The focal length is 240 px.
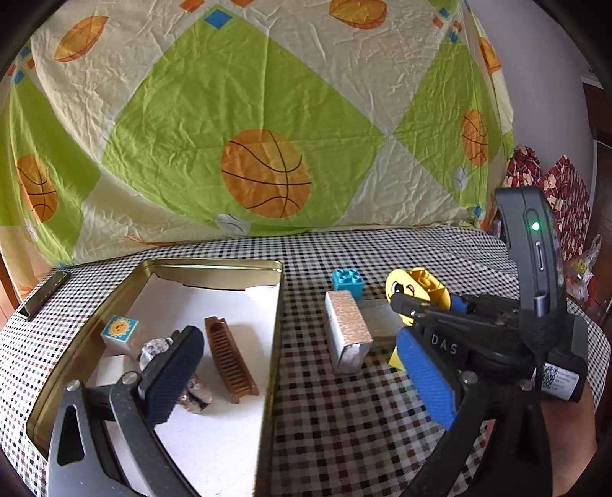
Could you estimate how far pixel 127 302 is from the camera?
0.746 ft

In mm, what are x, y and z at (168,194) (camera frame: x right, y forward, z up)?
(-225, 348, 116)

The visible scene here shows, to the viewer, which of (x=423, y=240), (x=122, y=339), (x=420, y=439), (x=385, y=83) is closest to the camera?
(x=420, y=439)

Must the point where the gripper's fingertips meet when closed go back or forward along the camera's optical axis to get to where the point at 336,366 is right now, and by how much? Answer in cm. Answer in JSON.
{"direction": "forward", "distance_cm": 5.9}

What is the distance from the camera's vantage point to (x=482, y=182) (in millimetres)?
472

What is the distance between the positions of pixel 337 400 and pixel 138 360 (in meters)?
0.193

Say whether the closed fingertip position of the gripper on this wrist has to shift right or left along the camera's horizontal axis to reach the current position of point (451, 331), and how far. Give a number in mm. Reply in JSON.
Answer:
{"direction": "right", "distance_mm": 84}

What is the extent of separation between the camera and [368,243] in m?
0.437

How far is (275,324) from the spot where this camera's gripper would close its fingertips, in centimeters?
5.8

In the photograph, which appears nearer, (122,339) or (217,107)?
(122,339)

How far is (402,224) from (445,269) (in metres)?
0.171

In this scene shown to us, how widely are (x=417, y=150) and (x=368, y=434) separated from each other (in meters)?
0.497

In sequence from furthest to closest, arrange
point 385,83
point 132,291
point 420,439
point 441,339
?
1. point 385,83
2. point 132,291
3. point 420,439
4. point 441,339

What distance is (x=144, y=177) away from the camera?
12.49 inches

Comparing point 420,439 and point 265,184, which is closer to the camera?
point 420,439

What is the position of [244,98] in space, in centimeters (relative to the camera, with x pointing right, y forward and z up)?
(-8.6, 29.7, 25.7)

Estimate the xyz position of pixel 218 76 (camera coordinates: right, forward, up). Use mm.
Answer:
(-126, 267, 291)

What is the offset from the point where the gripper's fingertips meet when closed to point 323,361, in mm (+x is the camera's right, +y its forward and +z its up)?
(23, 75, -60)

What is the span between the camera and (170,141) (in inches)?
11.72

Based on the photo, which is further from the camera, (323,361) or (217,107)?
(217,107)

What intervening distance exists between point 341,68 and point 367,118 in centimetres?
10.8

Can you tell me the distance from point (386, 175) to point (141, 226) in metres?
0.487

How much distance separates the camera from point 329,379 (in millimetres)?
187

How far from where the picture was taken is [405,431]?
135 millimetres

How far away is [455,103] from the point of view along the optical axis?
36.9cm

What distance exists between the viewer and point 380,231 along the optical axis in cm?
47.8

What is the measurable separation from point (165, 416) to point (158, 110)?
1.315ft
